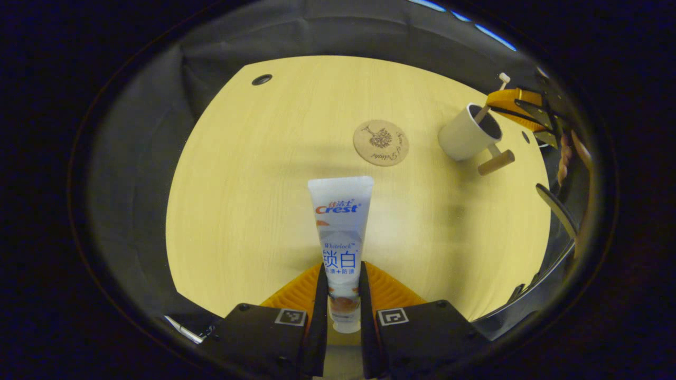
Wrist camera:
(1) Compare the white toothpaste tube @ (341, 221) with the wooden desktop @ (254, 184): which one is closer to the camera?
Solution: The white toothpaste tube
(2) As seen in the photo, which lies farther from the camera: pixel (242, 243) or pixel (348, 103)?
Solution: Pixel (348, 103)
(3) Where along the depth axis is pixel (324, 172), counting from the camera (mm)?
Solution: 251 millimeters
(4) How far is the white toothpaste tube @ (341, 221) from the wooden desktop @ (254, 184) (mm)?
Solution: 210 millimeters
(5) Where along the depth axis is pixel (390, 213), counting from the camera (mm)?
Solution: 236 millimeters
(6) Is pixel (231, 159) more distant from the camera than 500 millimeters? Answer yes or no.
Solution: No
